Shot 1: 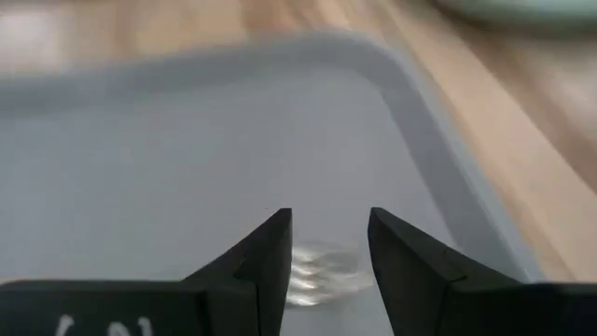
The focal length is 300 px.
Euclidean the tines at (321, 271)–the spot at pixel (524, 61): 25.5 cm
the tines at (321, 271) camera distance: 16.6 cm
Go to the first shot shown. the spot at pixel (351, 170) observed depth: 20.3 cm
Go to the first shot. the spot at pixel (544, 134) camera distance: 21.7 cm
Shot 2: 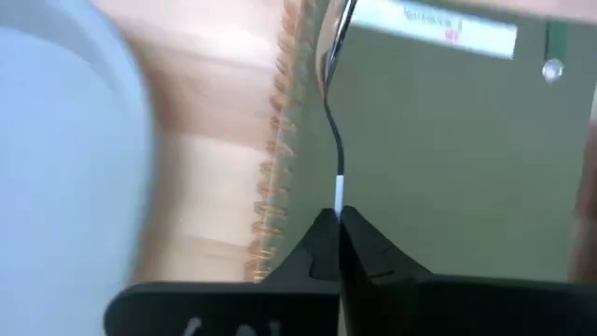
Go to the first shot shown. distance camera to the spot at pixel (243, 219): 18.3 cm
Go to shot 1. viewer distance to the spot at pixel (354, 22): 30.1 cm
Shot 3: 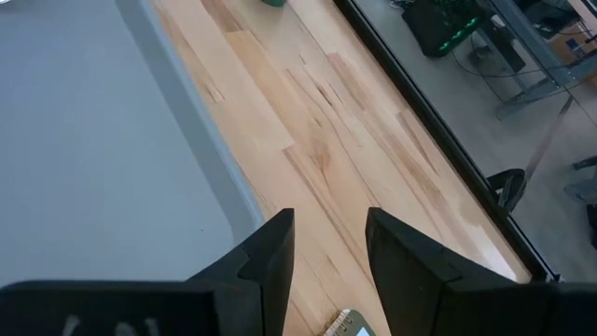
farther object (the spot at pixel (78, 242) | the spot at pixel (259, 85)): the spot at pixel (259, 85)
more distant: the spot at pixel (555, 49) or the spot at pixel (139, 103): the spot at pixel (555, 49)
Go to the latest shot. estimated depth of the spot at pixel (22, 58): 23.3 cm
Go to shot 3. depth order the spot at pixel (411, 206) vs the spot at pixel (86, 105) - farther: the spot at pixel (411, 206)
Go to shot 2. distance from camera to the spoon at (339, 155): 12.4 cm
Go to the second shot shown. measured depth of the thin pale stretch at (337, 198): 11.9 cm
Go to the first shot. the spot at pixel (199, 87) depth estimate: 25.1 cm
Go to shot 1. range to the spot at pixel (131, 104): 24.3 cm
